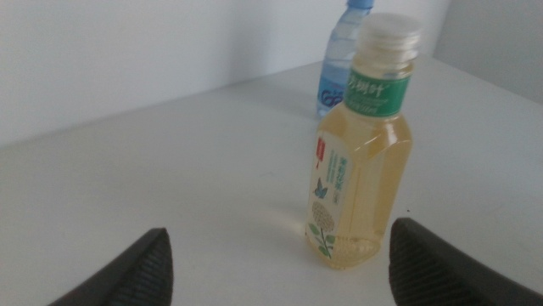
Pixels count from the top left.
How far back from the lens is the surface at (x=204, y=78) (cm)? Number only.
=> 60
How far back from the lens is the surface at (x=258, y=119) (cm)? Number only.
=> 54
How far back from the lens is the surface at (x=254, y=131) (cm)? Number only.
=> 51
